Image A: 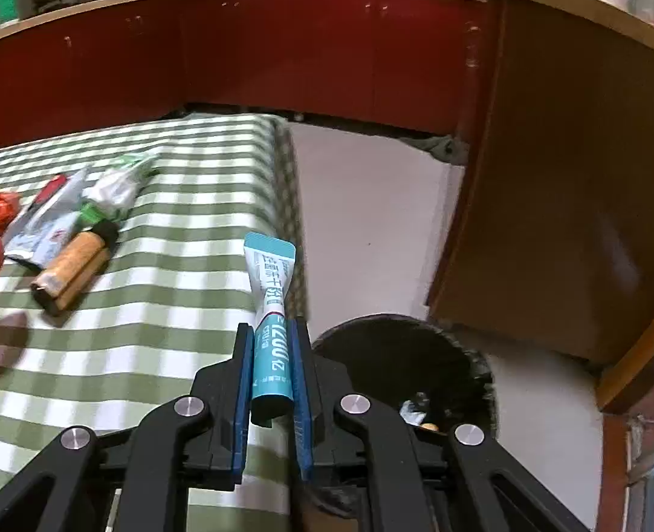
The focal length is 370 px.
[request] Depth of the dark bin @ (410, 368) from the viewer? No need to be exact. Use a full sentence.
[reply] The distance from the camera to the dark bin @ (410, 368) is 44 cm.
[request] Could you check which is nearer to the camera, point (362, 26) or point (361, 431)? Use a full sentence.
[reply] Looking at point (362, 26) and point (361, 431), the camera sits closer to point (361, 431).
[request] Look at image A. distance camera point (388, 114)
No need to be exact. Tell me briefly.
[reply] The distance from the camera to point (388, 114) is 164 cm.
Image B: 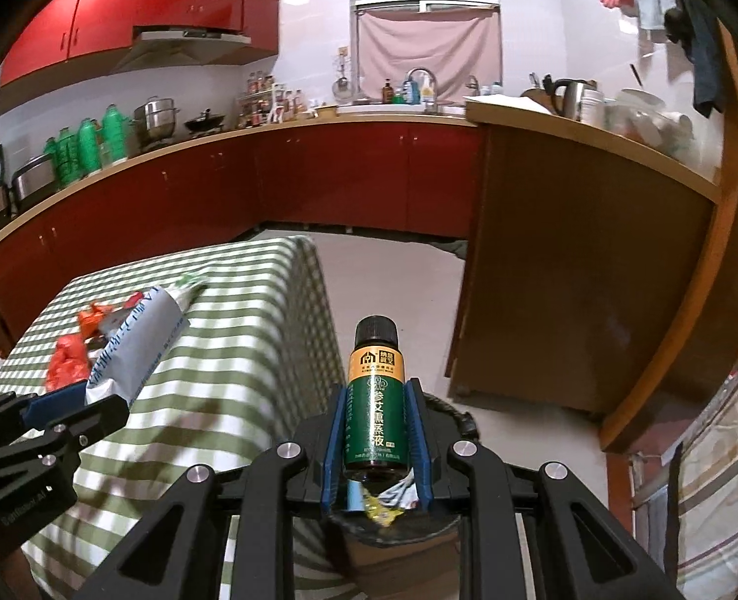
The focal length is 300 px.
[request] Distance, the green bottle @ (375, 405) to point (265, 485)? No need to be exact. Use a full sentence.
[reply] Between the green bottle @ (375, 405) and point (265, 485), the distance is 5 cm.
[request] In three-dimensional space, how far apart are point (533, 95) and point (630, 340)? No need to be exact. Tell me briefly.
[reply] The distance of point (533, 95) from point (630, 340) is about 168 cm.
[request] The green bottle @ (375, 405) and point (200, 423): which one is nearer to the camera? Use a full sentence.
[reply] Between the green bottle @ (375, 405) and point (200, 423), the one that comes first in depth is the green bottle @ (375, 405).
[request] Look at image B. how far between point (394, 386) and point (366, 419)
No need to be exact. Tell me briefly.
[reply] From point (394, 386) to point (366, 419) it is 2 cm.
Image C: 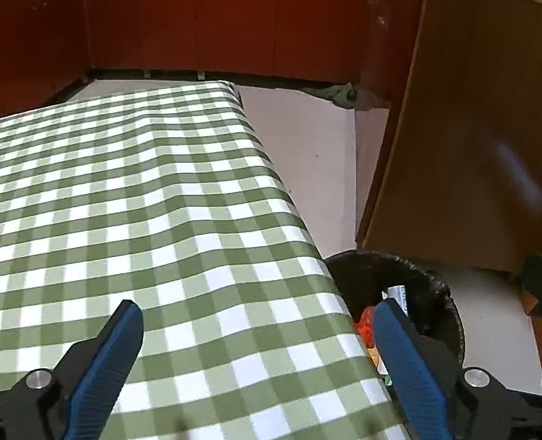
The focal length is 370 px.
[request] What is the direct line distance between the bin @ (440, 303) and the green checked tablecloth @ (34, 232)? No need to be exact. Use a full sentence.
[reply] The green checked tablecloth @ (34, 232) lies at a distance from the bin @ (440, 303) of about 46 cm.
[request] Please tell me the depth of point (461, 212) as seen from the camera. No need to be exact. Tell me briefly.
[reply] The distance between the lens and point (461, 212) is 78 cm.
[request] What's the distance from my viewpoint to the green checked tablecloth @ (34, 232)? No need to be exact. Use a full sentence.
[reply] Looking through the camera, the green checked tablecloth @ (34, 232) is about 22 cm away.
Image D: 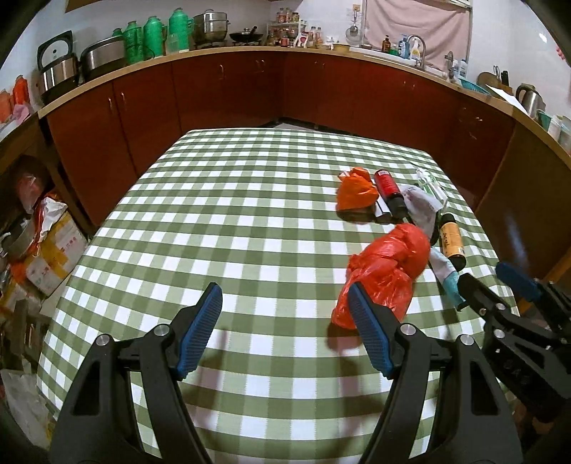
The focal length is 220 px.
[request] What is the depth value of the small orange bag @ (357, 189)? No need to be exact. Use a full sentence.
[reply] The distance from the camera to the small orange bag @ (357, 189) is 20 cm.
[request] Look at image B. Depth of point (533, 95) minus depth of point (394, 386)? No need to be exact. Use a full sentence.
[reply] How much farther point (533, 95) is than point (394, 386) from the camera: 127 cm.
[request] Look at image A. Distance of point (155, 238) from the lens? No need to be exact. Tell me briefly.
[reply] From the lens, point (155, 238) is about 22 cm away.
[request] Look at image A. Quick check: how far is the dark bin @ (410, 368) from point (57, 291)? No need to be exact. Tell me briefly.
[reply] The dark bin @ (410, 368) and point (57, 291) are 39 cm apart.
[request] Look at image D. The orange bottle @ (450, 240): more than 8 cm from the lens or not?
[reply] yes
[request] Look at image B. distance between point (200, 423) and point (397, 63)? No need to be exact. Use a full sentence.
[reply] In the real scene, point (200, 423) and point (397, 63) are separated by 239 cm, point to point.
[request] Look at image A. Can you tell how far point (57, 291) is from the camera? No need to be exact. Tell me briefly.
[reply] From the lens, point (57, 291) is about 16 cm away.
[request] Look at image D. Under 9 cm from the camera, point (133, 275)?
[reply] no
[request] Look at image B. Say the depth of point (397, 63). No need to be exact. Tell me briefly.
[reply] Measured from the camera, point (397, 63) is 171 cm away.
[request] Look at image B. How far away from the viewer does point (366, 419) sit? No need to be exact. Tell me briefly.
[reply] Point (366, 419) sits 10 cm from the camera.
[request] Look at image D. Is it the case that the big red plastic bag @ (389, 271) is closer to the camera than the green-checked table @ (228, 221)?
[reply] yes
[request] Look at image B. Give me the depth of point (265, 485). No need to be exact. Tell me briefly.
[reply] Point (265, 485) is at a depth of 6 cm.
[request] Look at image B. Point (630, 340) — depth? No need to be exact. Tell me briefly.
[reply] Point (630, 340) has a depth from the camera of 53 cm.
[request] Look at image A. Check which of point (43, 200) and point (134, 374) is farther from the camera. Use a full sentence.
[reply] Measured from the camera, the farther of point (43, 200) and point (134, 374) is point (43, 200).
